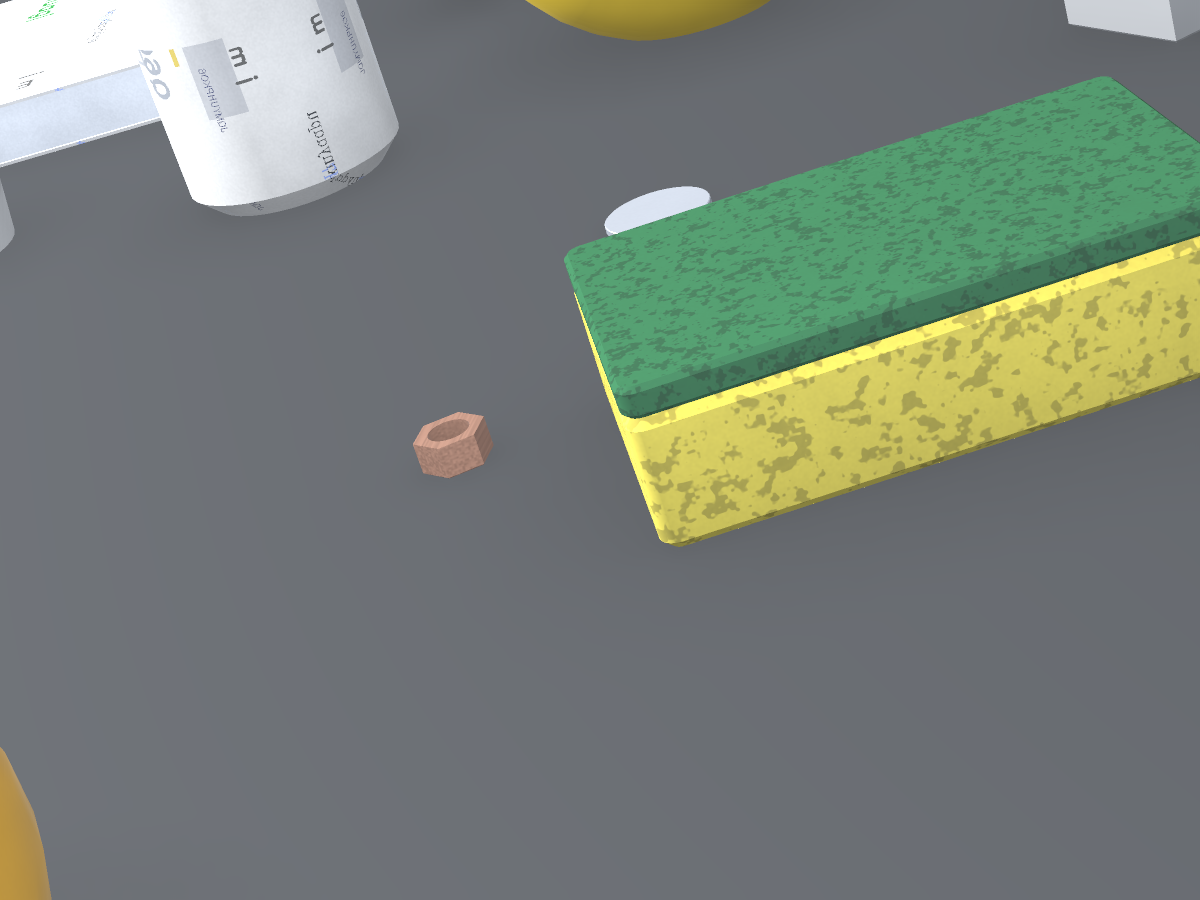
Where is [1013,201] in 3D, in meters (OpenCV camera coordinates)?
(0.072, -0.043, 0.390)

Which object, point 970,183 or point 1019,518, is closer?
point 1019,518

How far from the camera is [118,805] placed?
1.180ft

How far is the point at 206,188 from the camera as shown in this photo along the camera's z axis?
608 mm

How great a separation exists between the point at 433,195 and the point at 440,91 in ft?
0.304

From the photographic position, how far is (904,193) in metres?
0.407

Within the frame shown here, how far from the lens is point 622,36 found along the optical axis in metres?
0.647

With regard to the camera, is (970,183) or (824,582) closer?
(824,582)

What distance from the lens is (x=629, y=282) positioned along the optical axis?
1.335 ft

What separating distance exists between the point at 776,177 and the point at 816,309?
6.16 inches

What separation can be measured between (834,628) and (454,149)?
0.299 m

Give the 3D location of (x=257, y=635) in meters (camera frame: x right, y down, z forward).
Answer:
(-0.061, 0.033, 0.397)

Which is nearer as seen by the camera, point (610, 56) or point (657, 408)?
point (657, 408)

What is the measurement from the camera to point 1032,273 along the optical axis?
0.368 meters

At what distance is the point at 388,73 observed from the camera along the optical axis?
70.2 centimetres

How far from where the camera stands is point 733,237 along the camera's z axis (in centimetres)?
41.2

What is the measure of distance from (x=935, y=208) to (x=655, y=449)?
70 mm
